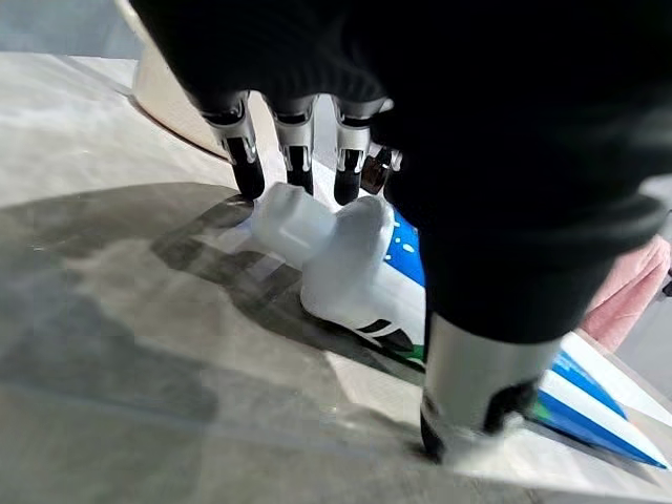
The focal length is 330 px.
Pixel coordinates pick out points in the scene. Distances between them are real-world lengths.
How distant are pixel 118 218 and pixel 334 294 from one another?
0.284 feet

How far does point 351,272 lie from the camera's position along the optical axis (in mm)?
127

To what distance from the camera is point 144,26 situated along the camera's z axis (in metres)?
0.063

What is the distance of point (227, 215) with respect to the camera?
0.164m

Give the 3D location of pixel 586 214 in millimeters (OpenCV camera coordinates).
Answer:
(34, -8, 46)

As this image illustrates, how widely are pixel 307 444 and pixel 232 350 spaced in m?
0.061

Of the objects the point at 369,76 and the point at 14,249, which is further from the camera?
the point at 14,249

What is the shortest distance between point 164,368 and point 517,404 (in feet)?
0.265

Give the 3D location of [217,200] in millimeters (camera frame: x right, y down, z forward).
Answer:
(-64, -36, 167)

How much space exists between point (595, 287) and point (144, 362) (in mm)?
96

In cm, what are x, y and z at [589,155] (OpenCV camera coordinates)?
(3.0, -1.4, 4.1)

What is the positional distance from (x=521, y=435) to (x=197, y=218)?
0.627 ft

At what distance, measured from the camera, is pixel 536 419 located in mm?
178

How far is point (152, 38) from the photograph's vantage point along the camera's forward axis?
0.208 ft

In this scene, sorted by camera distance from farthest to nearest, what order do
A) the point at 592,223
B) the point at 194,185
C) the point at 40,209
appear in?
the point at 194,185 > the point at 40,209 > the point at 592,223

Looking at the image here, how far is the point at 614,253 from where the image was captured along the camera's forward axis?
6.2 cm

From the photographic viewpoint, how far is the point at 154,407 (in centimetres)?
6.2

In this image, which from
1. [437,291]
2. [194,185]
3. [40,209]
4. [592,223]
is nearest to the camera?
[592,223]

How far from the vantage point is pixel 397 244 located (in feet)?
0.438

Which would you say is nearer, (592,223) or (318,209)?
(592,223)

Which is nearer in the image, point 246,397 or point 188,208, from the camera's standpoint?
point 246,397

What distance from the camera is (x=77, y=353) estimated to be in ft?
0.203

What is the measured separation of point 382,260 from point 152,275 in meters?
0.082
